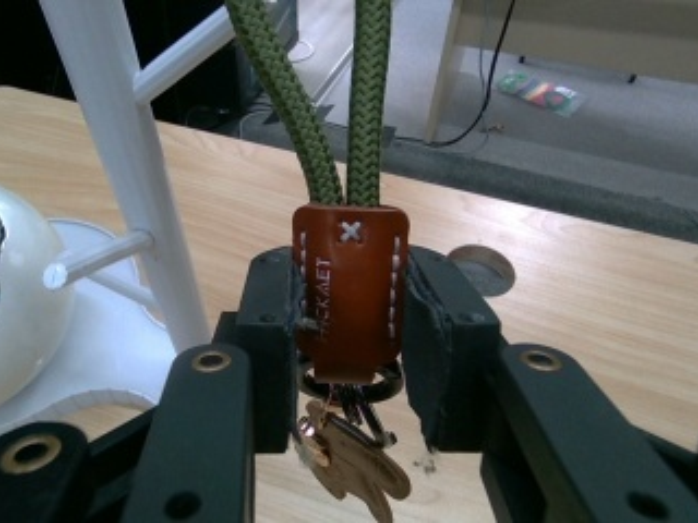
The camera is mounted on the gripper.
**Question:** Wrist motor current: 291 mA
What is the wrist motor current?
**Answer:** 291 mA

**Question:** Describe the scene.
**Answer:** A dark gripper holds a brown leather tag with a green cord above it and metal rings and a charm hanging below. Behind it is a light wooden table with a white stand on the left. Beyond the table, a cable and a colourful packet lie on a grey floor.

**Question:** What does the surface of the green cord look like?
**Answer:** The green cord has a braided, woven texture.

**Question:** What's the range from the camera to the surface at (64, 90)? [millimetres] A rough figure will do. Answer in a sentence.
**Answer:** The depth is 1281 millimetres.

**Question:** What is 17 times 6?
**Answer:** 17 times 6 is 102.

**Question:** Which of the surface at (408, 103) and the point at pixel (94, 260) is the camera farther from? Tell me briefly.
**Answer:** Probably the surface at (408, 103).

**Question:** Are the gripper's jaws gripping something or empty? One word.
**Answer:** Gripping

